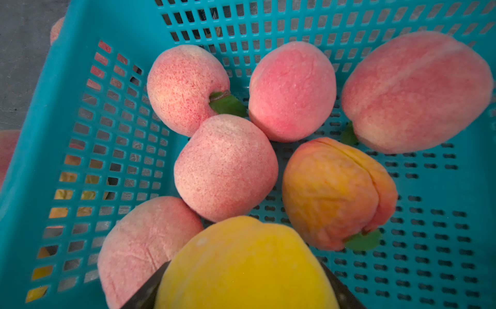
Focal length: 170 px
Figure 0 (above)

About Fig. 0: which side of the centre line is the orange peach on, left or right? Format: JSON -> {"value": "right"}
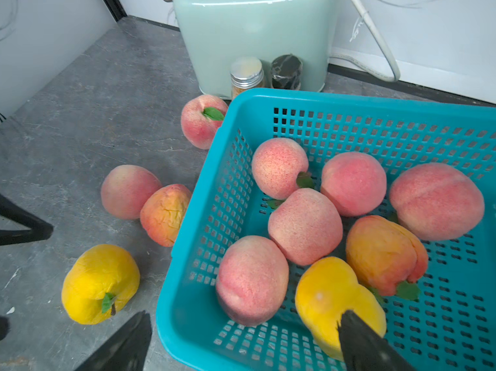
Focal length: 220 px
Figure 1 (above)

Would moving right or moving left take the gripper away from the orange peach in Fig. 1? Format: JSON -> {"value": "right"}
